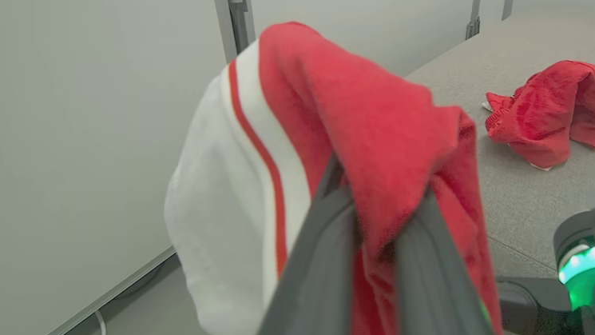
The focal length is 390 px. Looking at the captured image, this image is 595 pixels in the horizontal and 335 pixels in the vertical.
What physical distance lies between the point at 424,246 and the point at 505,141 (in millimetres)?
440

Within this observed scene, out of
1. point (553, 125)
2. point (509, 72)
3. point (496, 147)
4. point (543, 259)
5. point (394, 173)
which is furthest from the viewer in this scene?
point (509, 72)

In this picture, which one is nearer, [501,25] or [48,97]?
[48,97]

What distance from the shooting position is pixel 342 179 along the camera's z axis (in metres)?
0.085

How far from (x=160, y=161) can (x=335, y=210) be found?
2.340 ft

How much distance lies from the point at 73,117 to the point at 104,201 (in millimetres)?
151

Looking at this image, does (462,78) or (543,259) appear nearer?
(543,259)

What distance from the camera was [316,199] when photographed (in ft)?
0.266

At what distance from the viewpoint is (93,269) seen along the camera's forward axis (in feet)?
2.424

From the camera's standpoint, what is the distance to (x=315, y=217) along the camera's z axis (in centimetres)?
7.7

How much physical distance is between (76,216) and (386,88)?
0.697 m

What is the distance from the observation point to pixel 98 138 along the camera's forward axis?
0.655 metres

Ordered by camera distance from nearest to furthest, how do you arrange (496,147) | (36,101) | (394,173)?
(394,173)
(496,147)
(36,101)

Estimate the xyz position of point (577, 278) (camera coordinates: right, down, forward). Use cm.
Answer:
(11.5, 4.8, 14.8)

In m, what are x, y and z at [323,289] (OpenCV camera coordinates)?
(0.004, 0.019, 0.066)

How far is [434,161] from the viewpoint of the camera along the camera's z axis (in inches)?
3.11

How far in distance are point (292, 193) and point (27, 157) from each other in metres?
0.607

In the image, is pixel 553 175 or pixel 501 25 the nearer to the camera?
pixel 553 175

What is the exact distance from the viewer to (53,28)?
0.553 meters

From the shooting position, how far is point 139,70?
654mm

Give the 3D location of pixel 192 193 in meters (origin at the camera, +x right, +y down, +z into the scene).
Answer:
(-0.034, 0.008, 0.144)

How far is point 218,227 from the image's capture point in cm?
14.5

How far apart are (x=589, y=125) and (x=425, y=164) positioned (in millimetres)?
512
